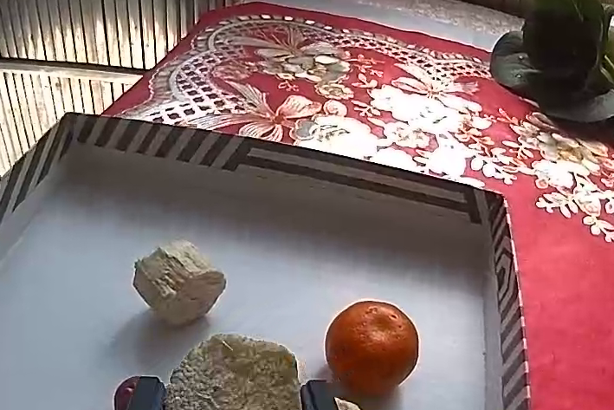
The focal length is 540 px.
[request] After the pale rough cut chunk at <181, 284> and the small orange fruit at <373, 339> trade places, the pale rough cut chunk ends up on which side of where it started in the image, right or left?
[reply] right
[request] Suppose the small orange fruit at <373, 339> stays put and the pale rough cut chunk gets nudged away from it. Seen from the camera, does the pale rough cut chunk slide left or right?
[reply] left
